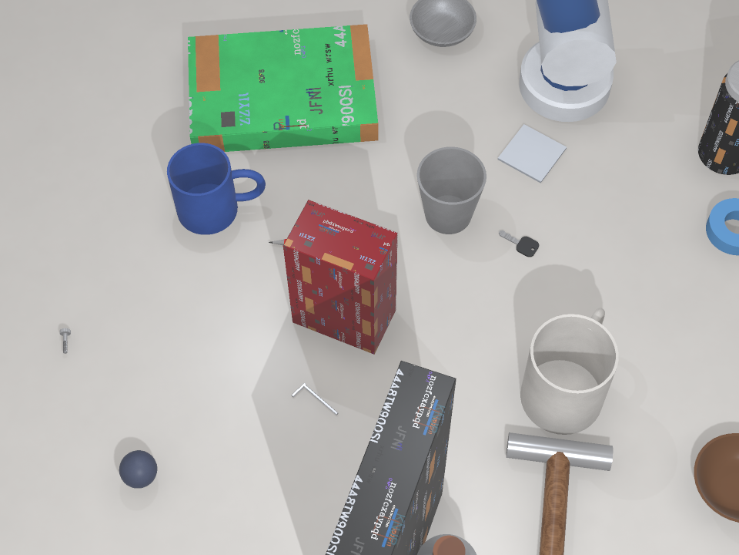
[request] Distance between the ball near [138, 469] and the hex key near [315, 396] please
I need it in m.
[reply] 0.21 metres.
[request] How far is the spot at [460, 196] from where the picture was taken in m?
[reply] 1.55 metres.
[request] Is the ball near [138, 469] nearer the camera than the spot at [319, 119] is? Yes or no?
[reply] Yes.
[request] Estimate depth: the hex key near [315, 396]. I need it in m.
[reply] 1.43 metres.
